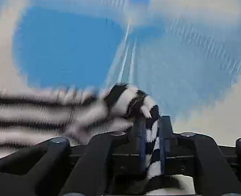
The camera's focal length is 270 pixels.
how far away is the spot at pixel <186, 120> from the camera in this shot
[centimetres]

22.3 centimetres

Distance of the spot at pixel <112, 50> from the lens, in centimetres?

26.7 centimetres

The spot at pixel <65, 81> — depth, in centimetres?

24.2 centimetres

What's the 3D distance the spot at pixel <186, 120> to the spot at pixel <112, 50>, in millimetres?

102 millimetres

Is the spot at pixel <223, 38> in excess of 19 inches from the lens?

Nope

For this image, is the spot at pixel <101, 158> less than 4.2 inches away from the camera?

Yep

